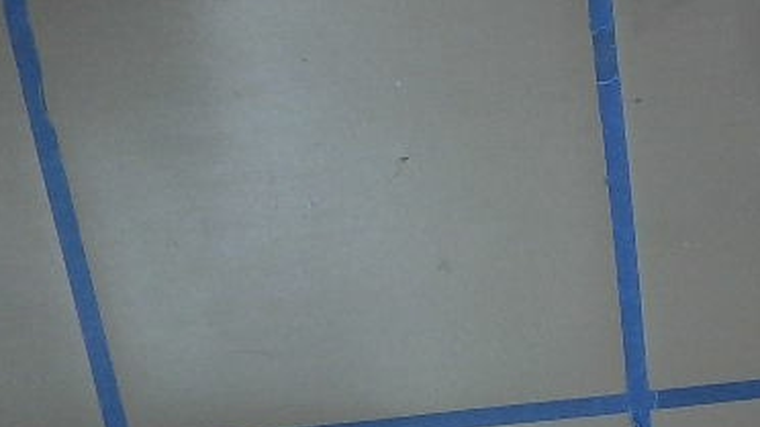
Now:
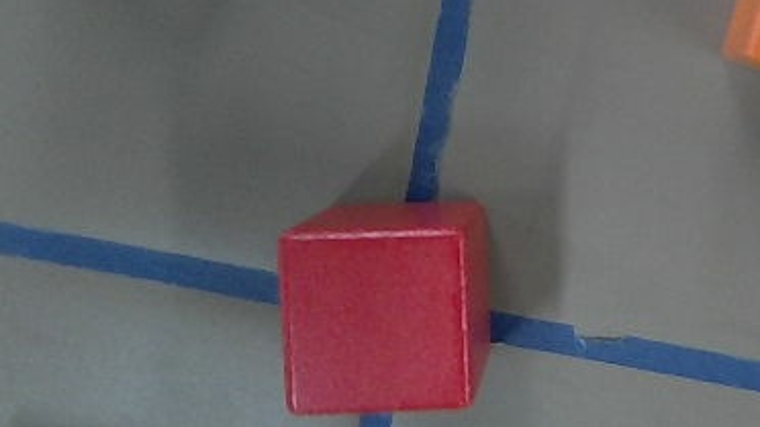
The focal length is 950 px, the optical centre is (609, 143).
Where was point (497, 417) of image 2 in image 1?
[105, 5]
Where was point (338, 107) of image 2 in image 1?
out of view
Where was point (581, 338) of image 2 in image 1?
out of view
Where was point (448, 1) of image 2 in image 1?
out of view
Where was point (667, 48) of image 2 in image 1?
out of view
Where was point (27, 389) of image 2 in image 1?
out of view
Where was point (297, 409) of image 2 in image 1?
out of view
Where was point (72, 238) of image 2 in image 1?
out of view
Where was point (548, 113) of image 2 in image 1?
out of view
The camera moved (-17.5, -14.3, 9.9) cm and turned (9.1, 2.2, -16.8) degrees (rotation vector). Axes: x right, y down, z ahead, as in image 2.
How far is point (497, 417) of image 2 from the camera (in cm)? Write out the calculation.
Match in image 1: (105, 5)
Lens distortion: small
Without the rotation = (105, 5) rotated by (-9.1, -2.2, 16.8) degrees = (110, 9)
Shift in y = 9 - 417 = -408 px
Pixels from centre = 9 - 143 = -134 px
Depth = (focal length * move down - pixels from centre * move ahead) / shift = (950 * (-14.3) - (-134) * 9.9) / (-408) = (-13585 - (-1326.6)) / (-408) = -12258.4 / (-408) = 30.0 cm
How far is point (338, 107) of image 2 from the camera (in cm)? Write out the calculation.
Match in image 1: out of view, so can't triangulate
Depth by eye: about 29.0 cm
